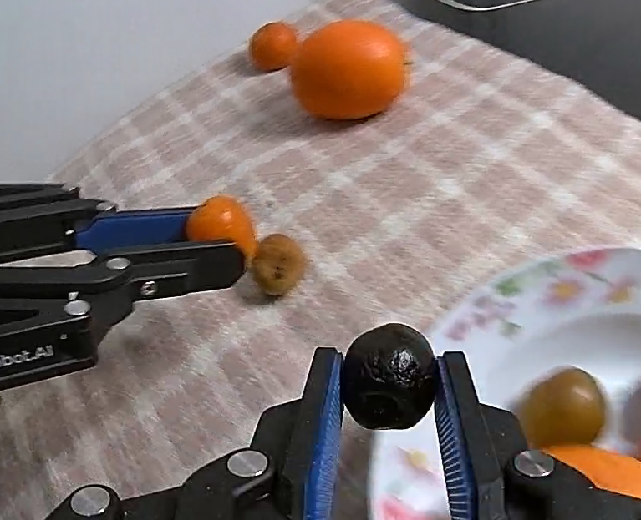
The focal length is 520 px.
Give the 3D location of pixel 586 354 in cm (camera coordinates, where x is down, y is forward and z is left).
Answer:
(3.9, 18.4, -10.5)

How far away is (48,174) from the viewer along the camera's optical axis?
1.308ft

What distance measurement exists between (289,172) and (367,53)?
0.278ft

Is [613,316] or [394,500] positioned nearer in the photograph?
[394,500]

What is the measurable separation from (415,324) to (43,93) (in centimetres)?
33.7

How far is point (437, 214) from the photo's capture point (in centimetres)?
26.0

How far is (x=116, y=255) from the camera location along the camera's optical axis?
0.164 m

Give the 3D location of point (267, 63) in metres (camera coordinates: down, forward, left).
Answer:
(-0.152, 0.381, 0.044)

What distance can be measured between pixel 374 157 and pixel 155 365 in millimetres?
170

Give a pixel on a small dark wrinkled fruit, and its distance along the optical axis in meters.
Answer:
(388, 376), 0.111 meters

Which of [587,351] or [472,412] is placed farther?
[587,351]

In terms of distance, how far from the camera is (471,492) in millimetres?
74

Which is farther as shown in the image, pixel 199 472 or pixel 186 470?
pixel 186 470

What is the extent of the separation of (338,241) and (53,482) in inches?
7.68

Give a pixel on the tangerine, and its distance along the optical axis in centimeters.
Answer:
[221,218], 18.7 centimeters

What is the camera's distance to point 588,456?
4.97 inches

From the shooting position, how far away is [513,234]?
24.2 centimetres

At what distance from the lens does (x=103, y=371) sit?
0.817ft

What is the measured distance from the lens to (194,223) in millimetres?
190
